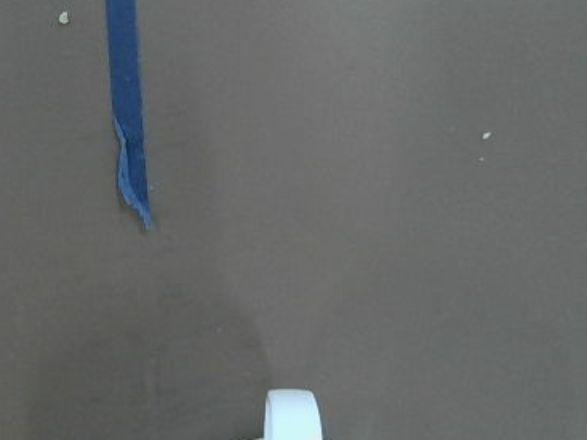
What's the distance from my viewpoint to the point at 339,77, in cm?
24.4
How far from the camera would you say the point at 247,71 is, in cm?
24.1
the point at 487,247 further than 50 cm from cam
Nope
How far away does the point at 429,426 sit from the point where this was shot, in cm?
25.4
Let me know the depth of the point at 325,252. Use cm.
24.8
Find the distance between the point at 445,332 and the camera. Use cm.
25.3
